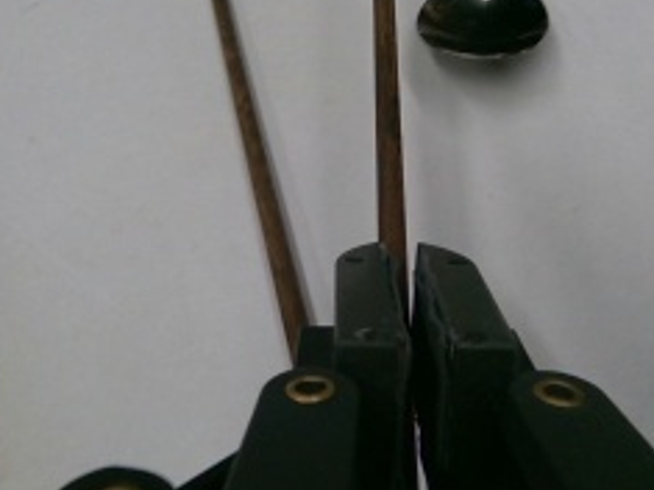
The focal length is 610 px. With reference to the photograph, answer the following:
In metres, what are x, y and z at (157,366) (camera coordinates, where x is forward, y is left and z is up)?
(0.143, 0.040, -0.029)

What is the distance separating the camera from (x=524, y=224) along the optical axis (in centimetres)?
14.8

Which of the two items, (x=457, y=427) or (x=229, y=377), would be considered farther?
(x=229, y=377)

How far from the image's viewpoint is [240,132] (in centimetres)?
17.1

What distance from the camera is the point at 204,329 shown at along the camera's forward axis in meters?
0.146

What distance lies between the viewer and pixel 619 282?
138 mm

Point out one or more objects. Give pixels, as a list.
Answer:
- thin dark-brown wooden chopstick (388, 93)

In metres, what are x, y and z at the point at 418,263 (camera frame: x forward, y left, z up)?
(0.096, -0.015, -0.003)

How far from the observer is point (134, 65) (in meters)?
0.188

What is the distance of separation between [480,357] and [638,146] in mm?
111

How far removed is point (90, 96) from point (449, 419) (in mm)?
156

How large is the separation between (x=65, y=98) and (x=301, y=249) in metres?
0.093

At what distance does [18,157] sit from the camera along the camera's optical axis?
178 mm

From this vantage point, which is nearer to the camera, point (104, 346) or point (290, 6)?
point (104, 346)

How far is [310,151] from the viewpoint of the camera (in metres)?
0.165

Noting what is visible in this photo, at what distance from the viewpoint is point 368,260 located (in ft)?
0.310

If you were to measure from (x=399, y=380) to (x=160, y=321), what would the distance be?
0.090 meters

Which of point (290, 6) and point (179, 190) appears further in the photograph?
point (290, 6)
